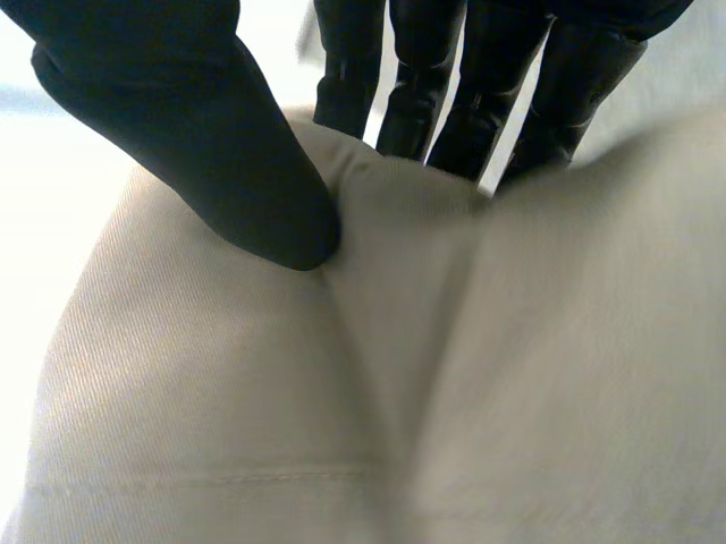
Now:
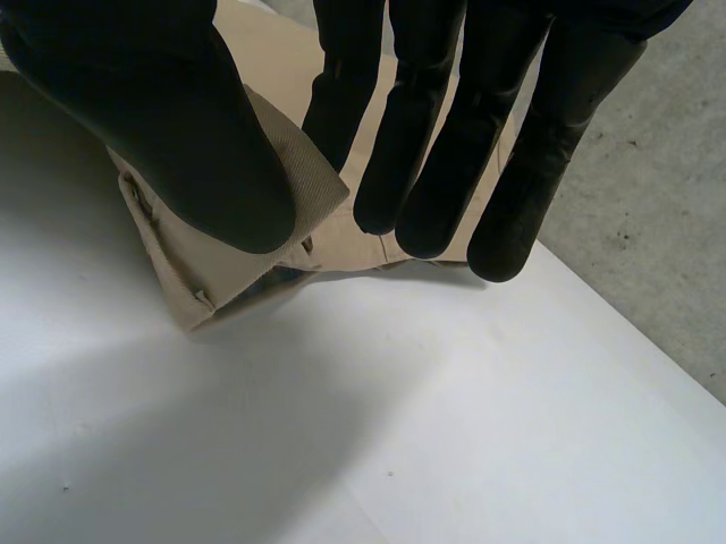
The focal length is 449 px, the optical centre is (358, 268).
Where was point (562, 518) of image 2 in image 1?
out of view
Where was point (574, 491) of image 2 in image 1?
out of view
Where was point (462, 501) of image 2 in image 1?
out of view
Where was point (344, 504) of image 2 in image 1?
out of view
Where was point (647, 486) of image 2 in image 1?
out of view
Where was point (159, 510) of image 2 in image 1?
out of view
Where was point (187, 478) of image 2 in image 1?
out of view
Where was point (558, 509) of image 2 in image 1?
out of view
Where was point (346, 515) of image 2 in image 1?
out of view
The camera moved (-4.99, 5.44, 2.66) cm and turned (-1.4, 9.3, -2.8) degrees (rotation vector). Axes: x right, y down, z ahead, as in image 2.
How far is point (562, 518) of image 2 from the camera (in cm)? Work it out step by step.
Same point in image 1: out of view, so can't triangulate
Depth by eye ≈ 22.0 cm
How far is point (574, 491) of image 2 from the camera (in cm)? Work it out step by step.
Same point in image 1: out of view, so can't triangulate
Depth by eye ≈ 24.1 cm
